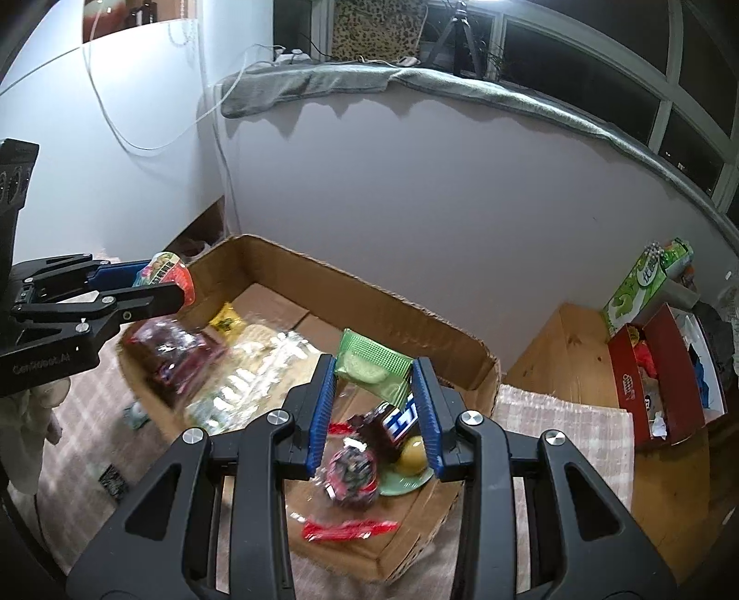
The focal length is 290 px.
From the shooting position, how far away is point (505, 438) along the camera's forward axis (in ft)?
0.203

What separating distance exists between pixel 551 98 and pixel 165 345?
1389 mm

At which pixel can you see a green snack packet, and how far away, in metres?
(370, 367), 0.114 metres

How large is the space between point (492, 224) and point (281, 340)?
514mm

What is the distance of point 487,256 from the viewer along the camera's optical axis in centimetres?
61.2

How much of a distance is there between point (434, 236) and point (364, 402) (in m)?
0.483

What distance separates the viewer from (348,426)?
17.6 cm

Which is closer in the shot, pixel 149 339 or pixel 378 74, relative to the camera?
pixel 149 339

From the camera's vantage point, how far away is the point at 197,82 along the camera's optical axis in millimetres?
437

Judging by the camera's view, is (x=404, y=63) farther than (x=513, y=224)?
Yes

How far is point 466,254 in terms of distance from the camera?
0.626 m

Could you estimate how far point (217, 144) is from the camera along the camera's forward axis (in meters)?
0.580

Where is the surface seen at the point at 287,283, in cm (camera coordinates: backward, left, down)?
(-26.0, 7.8, -0.8)

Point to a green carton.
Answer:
[642,286]

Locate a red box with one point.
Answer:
(656, 374)

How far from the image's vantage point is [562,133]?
1.218ft

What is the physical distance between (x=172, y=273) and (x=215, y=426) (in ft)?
0.340

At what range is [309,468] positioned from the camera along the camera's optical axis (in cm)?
6.2

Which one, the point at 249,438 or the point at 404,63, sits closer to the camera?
the point at 249,438

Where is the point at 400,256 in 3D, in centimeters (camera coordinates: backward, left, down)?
(-68.5, -7.2, -8.5)
